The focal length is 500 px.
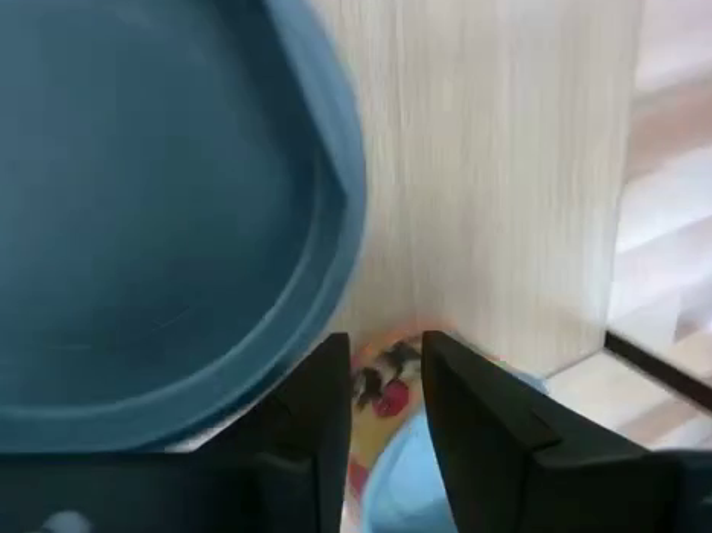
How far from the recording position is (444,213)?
0.463ft

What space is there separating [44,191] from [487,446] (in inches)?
3.83

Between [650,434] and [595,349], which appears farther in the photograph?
[650,434]

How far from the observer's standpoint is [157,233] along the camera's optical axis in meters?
0.111

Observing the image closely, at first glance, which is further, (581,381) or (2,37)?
(581,381)

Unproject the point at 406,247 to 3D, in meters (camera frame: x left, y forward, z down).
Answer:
(-0.014, 0.140, -0.005)

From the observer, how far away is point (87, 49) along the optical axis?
0.095m

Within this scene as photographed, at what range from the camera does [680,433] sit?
380 mm

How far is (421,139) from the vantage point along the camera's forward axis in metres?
0.129

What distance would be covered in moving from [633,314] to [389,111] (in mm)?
234

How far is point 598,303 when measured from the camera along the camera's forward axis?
192 millimetres

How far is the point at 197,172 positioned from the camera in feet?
0.361

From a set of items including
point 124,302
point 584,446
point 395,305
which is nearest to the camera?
point 584,446

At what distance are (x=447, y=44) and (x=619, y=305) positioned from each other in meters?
0.213

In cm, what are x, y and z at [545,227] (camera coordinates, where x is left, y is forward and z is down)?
(-6.1, 16.2, -1.3)

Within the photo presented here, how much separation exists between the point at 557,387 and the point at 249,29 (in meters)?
0.253

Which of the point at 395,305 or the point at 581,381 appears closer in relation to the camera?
the point at 395,305

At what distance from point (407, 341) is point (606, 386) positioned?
0.215m

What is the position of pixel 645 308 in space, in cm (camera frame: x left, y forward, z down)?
(-16.8, 29.1, 2.4)

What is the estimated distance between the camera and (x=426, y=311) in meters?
0.152

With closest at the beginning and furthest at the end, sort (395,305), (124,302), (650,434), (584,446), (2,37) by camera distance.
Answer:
1. (584,446)
2. (2,37)
3. (124,302)
4. (395,305)
5. (650,434)

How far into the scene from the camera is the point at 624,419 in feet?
1.087

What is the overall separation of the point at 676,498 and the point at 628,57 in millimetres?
152
